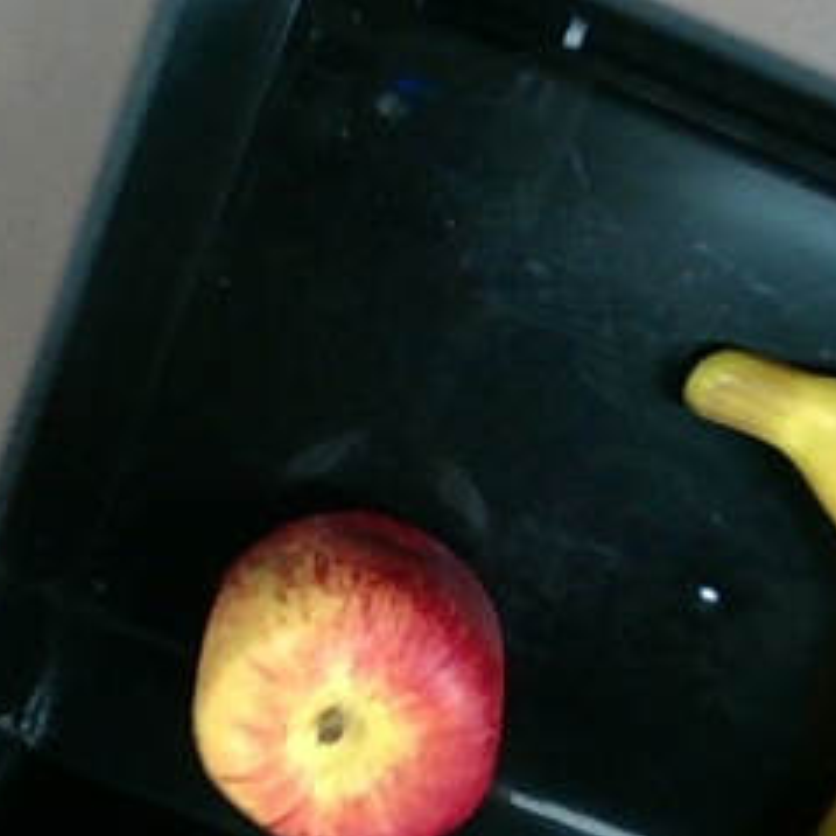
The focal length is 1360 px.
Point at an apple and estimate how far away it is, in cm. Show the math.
Pixel: (355, 659)
Edges: (197, 685), (501, 685)
Span in pixels = 501 − 197 = 304 px
Actual span ≈ 6.5 cm
Distance from the camera = focal length × actual span ÷ span in pixels = 1360 × 6.5 ÷ 304 = 29.1 cm
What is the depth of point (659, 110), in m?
0.313
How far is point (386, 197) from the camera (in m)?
0.322
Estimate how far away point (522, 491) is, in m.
0.339
